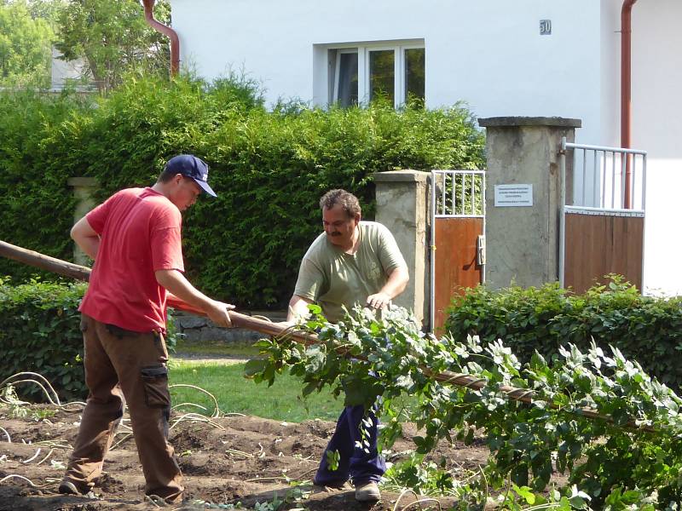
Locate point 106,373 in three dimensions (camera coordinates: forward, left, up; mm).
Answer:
(10096, 1248, -627)

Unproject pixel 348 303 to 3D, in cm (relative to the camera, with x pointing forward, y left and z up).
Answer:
(1034, -4, -26)

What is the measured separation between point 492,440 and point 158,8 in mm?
46728

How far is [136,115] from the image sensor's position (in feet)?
78.7

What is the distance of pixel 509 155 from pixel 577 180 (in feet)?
3.85

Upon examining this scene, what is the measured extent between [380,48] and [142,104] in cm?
613

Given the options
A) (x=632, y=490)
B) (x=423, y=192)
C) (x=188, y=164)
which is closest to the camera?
(x=632, y=490)

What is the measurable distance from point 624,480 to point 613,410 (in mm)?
524

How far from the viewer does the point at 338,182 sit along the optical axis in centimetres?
2199

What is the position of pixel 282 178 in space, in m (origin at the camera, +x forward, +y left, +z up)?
(22.87, 0.70, 0.93)

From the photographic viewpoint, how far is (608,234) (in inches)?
766

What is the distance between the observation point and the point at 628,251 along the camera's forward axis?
20.2 metres

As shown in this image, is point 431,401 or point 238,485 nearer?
point 431,401

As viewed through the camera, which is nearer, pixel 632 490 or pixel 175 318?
pixel 632 490

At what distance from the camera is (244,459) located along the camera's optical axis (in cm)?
1194

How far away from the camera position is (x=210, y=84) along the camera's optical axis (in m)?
27.2

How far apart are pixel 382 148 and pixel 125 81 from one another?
6.42 metres

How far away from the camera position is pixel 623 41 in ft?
84.4

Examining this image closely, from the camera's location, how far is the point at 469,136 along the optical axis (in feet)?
77.6

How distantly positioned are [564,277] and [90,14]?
129ft

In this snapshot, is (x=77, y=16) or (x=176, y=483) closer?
(x=176, y=483)

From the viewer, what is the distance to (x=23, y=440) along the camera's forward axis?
1305 centimetres

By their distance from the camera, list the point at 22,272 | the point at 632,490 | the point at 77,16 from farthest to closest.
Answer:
the point at 77,16, the point at 22,272, the point at 632,490
